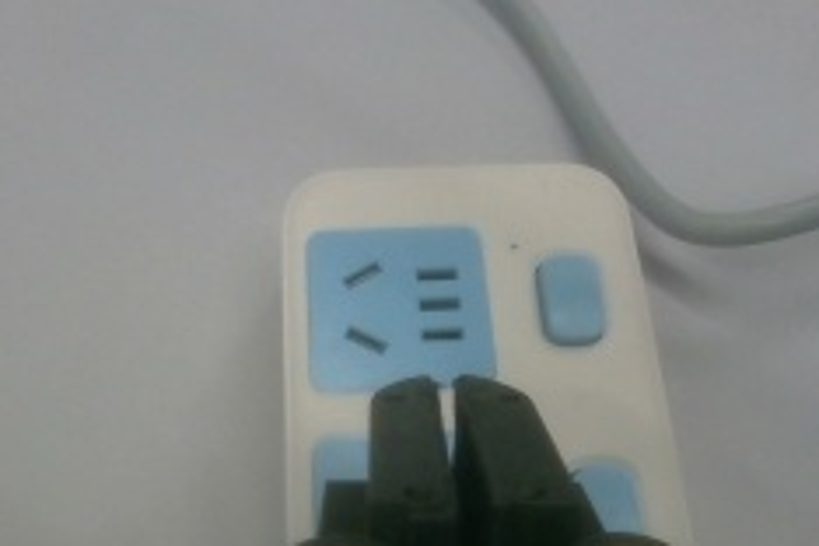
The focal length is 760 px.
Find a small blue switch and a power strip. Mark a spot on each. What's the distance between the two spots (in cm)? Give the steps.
Small blue switch: pixel (572, 295), depth ~ 14.8 cm
Power strip: pixel (463, 271), depth ~ 14.9 cm
Gap in the image plane ~ 2.1 cm
Depth gap = 14.9 - 14.8 = 0.1 cm
Straight-line distance = sqrt(gap in the image plane**2 + depth gap**2) = sqrt(2.1**2 + 0.1**2) = 2.1 cm
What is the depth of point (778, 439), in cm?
17.1
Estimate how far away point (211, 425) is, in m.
0.17
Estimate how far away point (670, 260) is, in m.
0.18
